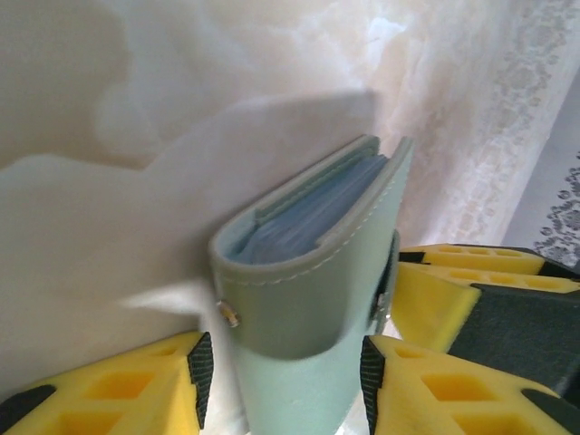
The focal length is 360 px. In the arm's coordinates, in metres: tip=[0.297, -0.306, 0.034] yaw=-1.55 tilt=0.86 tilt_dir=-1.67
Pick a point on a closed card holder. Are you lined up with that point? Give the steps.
Closed card holder: pixel (308, 300)
Spot straight below the gripper: (287, 350)
Error right in the picture ≈ 0.001 m
Error up in the picture ≈ 0.020 m
Picture right, in the arm's axes = (cos(yaw), sin(yaw)) = (cos(-1.55), sin(-1.55)) = (0.021, -1.000)
Picture up, in the arm's axes = (-sin(yaw), cos(yaw)) = (1.000, 0.021)
Move = error right × picture right + error up × picture up = 0.001 × (0.021, -1.000) + 0.020 × (1.000, 0.021) = (0.020, -0.001) m
Target = tip + move = (0.297, -0.306) + (0.020, -0.001) = (0.317, -0.307) m
Distance to move = √(0.020² + (-0.001)²) = 0.02002 m
Lined up (within 0.02 m)? 0.02002 ≥ 0.02, so no
